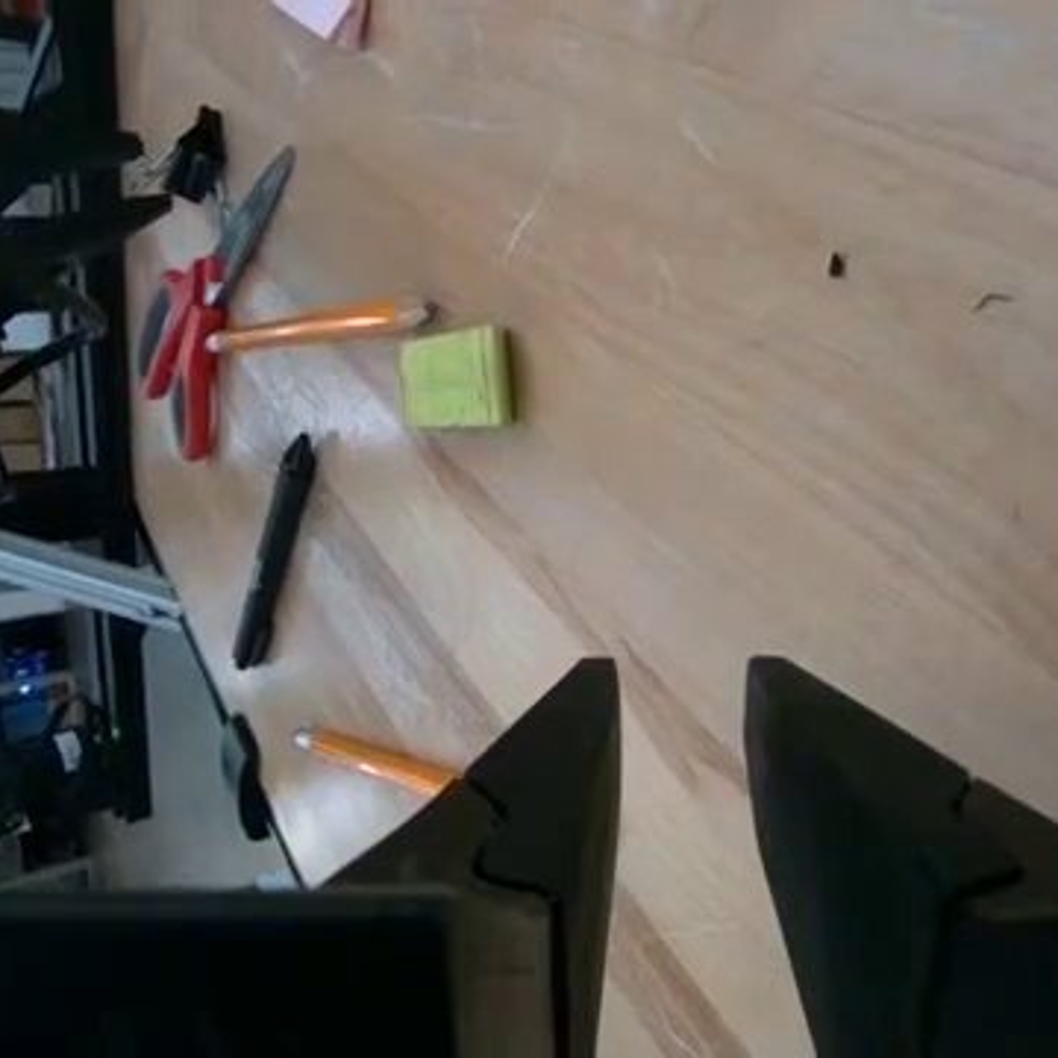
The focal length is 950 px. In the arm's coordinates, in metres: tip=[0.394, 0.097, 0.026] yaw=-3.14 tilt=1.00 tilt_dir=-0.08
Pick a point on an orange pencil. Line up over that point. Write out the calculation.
Orange pencil: at (336, 747)
Going straight down, the gripper lands at: (874, 636)
Error right in the picture ≈ -0.195 m
Error up in the picture ≈ -0.104 m
Picture right, in the arm's axes = (cos(yaw), sin(yaw)) = (cos(-3.14), sin(-3.14)) = (-1.000, -0.002)
Picture up, in the arm's axes = (-sin(yaw), cos(yaw)) = (0.002, -1.000)
Move = error right × picture right + error up × picture up = -0.195 × (-1.000, -0.002) + (-0.104) × (0.002, -1.000) = (0.195, 0.104) m
New position = tip + move = (0.394, 0.097) + (0.195, 0.104) = (0.589, 0.201) m
Distance to move = √(0.195² + 0.104²) = 0.221 m
Already lined up (within 0.02 m)? 0.221 ≥ 0.02, so no
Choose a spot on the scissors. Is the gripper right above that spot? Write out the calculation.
Scissors: at (186, 318)
Going straight down, the gripper lands at: (874, 636)
Error right in the picture ≈ -0.331 m
Error up in the picture ≈ 0.024 m
Picture right, in the arm's axes = (cos(yaw), sin(yaw)) = (cos(-3.14), sin(-3.14)) = (-1.000, -0.002)
Picture up, in the arm's axes = (-sin(yaw), cos(yaw)) = (0.002, -1.000)
Move = error right × picture right + error up × picture up = -0.331 × (-1.000, -0.002) + 0.024 × (0.002, -1.000) = (0.331, -0.023) m
New position = tip + move = (0.394, 0.097) + (0.331, -0.023) = (0.725, 0.074) m
Distance to move = √(0.331² + (-0.023)²) = 0.332 m
Lined up (within 0.02 m)? 0.332 ≥ 0.02, so no
